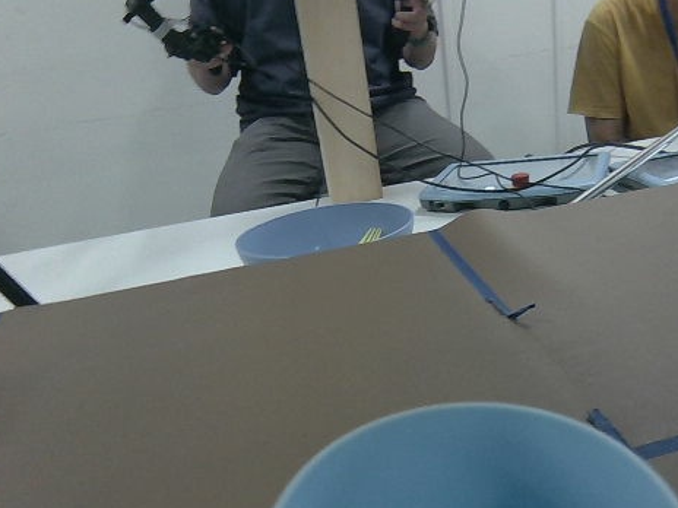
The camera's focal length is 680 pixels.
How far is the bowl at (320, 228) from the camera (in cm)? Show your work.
Actual span ≈ 19.8 cm
Edges: (235, 245), (411, 210)
Apparent span = √((411 - 235)² + (245 - 210)²) = 179 px
Depth = focal length × actual span / apparent span = 680 × 19.8 / 179 = 75.2 cm
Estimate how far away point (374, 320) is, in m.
0.489
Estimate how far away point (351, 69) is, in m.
1.144
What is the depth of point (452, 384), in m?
0.391
